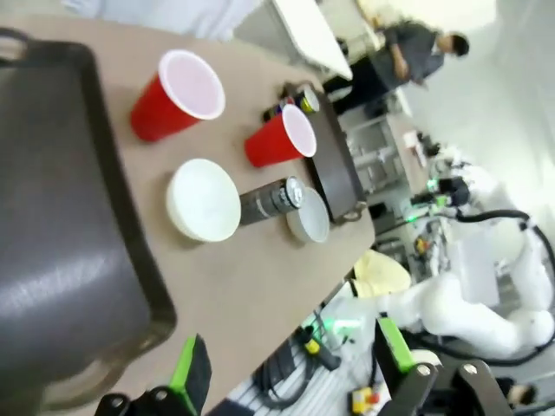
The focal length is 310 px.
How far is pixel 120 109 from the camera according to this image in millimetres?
372

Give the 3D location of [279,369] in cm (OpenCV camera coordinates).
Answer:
(2.1, 36.2, 67.5)

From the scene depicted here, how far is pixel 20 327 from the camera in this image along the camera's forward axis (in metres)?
0.215

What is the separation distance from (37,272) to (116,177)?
0.138 meters

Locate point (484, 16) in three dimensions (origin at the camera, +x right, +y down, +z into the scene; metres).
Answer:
(2.706, -2.509, 2.735)

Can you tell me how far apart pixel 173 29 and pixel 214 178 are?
13.49 inches

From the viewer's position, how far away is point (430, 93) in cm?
386.4

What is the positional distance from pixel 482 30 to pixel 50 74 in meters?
4.489

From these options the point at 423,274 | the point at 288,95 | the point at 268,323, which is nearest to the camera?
the point at 268,323

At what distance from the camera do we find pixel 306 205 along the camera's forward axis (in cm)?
60.6

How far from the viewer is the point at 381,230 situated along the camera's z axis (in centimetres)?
252.3

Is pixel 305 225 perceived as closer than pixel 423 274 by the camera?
Yes

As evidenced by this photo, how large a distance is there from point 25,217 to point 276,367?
60.3 cm

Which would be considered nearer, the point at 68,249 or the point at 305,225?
the point at 68,249

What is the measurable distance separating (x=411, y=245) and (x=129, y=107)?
100.81 inches

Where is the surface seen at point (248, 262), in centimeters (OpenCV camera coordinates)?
(-3.6, 7.7, 50.7)

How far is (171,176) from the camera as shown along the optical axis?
1.377ft

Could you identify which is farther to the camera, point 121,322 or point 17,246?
point 121,322

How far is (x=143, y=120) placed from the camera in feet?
1.162

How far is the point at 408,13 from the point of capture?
3.317m

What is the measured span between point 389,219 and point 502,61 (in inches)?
119.63

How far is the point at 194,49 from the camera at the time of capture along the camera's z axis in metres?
0.521

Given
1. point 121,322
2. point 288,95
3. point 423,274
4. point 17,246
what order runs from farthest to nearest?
point 423,274, point 288,95, point 121,322, point 17,246
